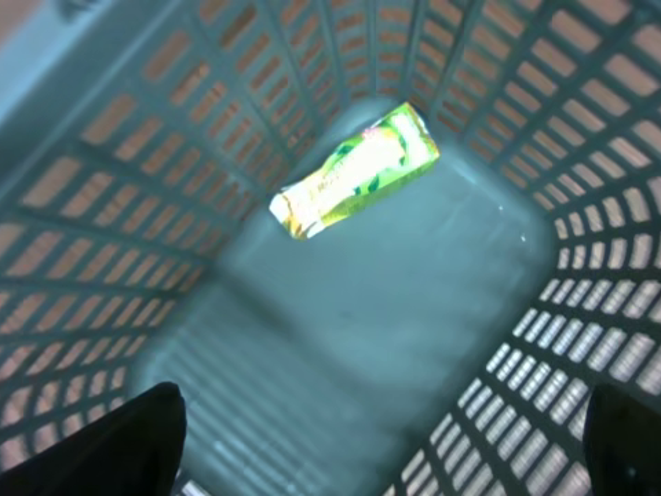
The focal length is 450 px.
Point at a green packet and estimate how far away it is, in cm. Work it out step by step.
Location: (383, 157)
Opposite edges: (281, 221), (425, 130)
Apparent size = sqrt((425 - 281)^2 + (221 - 130)^2) = 170 px
Real size: about 13.9 cm
Distance = focal length * real size / apparent size = 450 * 13.9 / 170 = 36.8 cm
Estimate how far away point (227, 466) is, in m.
0.377
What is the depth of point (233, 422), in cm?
37.9
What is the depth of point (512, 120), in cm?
31.2
